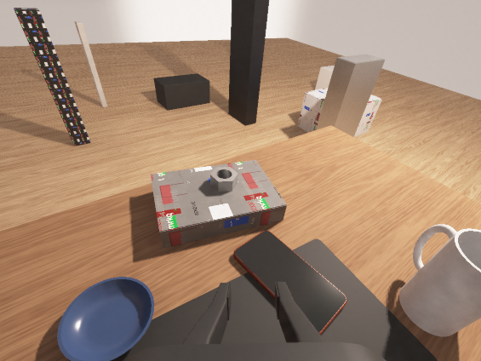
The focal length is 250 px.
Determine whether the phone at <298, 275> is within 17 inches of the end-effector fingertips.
Yes
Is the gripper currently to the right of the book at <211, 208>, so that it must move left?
Yes
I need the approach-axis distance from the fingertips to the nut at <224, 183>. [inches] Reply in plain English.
Ignoring sideways offset, the nut at <224, 183> is ahead of the fingertips along the tool axis by 9.8 inches.
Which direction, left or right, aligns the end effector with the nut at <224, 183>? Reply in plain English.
Compared with the jaws, the nut at <224, 183> is off to the left.
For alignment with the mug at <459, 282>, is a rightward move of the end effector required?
Yes
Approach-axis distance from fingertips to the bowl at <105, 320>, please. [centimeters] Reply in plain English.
The forward offset of the bowl at <105, 320> from the gripper's fingertips along the tool axis is 10.3 centimeters.
